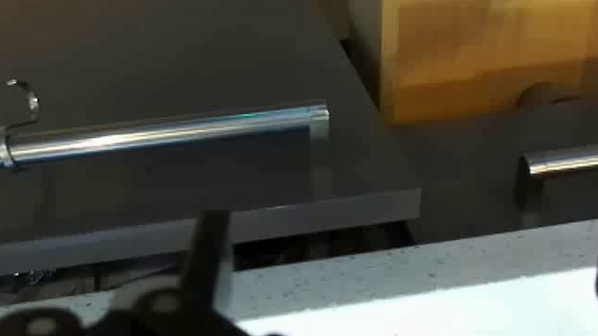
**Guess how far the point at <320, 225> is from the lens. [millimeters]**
In camera coordinates, the point at <320, 225> has a depth of 359 millimeters.

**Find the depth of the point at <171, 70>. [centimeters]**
The point at <171, 70> lies at roughly 47.9 centimeters from the camera.

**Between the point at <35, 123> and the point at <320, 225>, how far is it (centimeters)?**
From the point at <320, 225> to the point at <35, 123> it is 19.5 centimeters.

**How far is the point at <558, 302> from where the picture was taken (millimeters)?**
The range from the camera to the point at <558, 302> is 350 millimeters.

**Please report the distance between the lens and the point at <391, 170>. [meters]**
Measured from the camera, the point at <391, 170> is 0.374 meters away.

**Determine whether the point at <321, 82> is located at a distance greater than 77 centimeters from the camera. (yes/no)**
no

